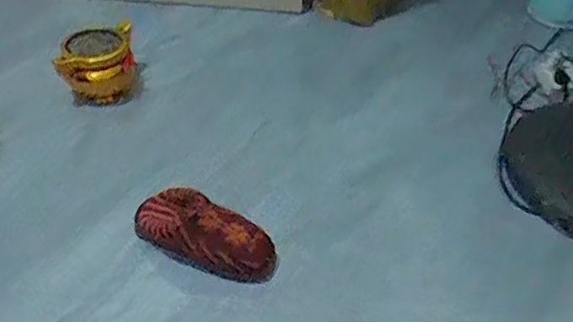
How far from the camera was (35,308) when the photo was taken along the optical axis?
926mm

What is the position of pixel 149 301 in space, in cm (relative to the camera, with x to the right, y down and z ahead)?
(-20.8, 21.4, 92.9)

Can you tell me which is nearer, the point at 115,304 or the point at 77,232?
the point at 115,304

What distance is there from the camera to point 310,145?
1349 mm

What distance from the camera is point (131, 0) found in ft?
5.621

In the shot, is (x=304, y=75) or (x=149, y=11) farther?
(x=149, y=11)

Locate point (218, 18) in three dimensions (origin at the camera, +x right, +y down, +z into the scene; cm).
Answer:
(-19.8, -41.6, 177.8)

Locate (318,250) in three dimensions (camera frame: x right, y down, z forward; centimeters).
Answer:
(5.1, 14.6, 99.2)

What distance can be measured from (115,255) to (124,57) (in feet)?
1.564

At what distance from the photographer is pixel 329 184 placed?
1.256 metres

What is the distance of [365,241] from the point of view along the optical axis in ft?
3.151

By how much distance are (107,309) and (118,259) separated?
98 millimetres

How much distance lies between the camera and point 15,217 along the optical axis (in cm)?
106.6

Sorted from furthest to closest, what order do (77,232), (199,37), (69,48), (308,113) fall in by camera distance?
(199,37), (308,113), (69,48), (77,232)

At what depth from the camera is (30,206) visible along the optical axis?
110.2cm

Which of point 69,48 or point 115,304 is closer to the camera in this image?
point 115,304

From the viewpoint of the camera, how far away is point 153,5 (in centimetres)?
172.1

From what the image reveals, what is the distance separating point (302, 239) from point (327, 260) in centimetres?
5.6

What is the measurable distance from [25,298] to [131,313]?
171mm

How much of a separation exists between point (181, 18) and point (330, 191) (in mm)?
793

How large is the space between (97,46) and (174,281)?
59.5 centimetres

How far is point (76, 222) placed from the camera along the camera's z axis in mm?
1091

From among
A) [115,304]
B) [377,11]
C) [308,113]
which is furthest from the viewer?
[377,11]
